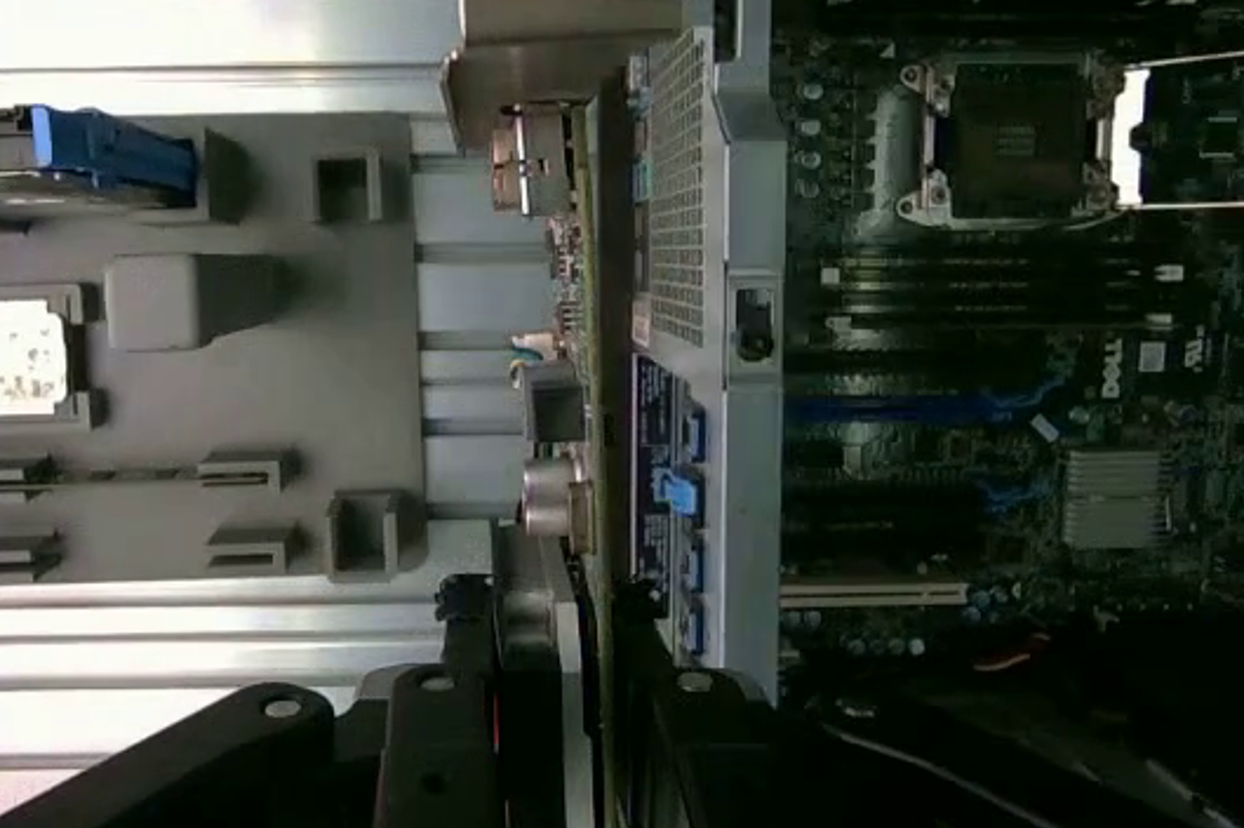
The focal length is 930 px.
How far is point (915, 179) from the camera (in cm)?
39.4
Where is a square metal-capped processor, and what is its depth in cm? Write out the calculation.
Pixel: (1012, 154)
Opposite edges: (1014, 62), (1014, 217)
Apparent span = 217 - 62 = 155 px
True span ≈ 6.6 cm
Distance = focal length · true span / apparent span = 930 · 6.6 / 155 = 39.6 cm
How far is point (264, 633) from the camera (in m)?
0.429
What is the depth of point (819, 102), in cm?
39.0
